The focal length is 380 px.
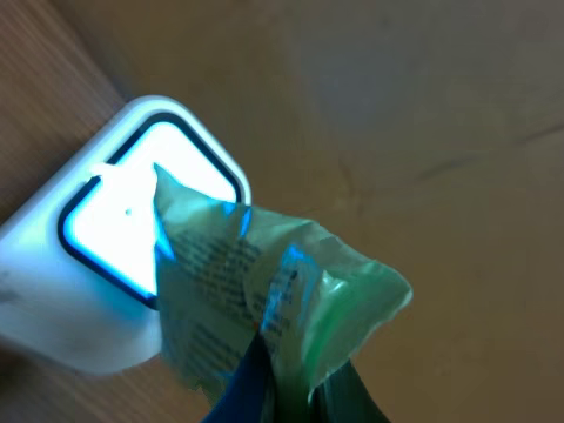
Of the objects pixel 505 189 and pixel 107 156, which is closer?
pixel 107 156

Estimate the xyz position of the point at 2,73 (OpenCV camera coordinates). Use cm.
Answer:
(-15.6, -7.8, 21.8)

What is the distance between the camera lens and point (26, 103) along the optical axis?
0.224 meters

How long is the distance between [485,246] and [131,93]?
10.92 inches

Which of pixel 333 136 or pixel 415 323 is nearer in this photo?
pixel 333 136

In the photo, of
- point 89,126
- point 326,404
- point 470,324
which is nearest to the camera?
point 326,404

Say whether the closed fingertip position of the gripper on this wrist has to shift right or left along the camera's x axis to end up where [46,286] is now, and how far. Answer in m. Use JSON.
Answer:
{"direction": "left", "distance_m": 0.100}

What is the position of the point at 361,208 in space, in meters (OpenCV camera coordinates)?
(0.058, -0.002, 0.277)

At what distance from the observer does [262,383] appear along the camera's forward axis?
0.067 metres

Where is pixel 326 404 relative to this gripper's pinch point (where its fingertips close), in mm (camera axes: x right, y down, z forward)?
(3, -3, -34)

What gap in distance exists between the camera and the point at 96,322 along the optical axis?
0.562 feet

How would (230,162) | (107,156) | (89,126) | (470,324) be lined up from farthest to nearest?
(470,324) → (89,126) → (230,162) → (107,156)

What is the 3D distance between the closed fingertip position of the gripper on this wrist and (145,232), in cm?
11.1

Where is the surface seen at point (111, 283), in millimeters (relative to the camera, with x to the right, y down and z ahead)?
(-74, 31, 168)

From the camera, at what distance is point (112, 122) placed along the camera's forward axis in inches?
6.85

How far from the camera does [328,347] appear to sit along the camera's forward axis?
0.256 ft

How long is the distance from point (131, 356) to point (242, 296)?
11.7 cm

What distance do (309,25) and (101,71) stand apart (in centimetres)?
15.1

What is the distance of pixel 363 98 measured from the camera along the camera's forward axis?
232 millimetres

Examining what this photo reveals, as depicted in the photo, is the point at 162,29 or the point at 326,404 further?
the point at 162,29

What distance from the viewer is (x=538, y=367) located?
0.994 ft

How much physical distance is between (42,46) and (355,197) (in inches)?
8.86

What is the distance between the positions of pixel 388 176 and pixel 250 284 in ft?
0.601

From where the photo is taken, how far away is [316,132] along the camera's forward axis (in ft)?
0.840

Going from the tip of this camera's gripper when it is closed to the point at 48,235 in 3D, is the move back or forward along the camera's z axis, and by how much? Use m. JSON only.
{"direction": "forward", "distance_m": 0.058}

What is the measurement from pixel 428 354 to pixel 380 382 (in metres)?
0.072

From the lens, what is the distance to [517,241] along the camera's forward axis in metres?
0.249
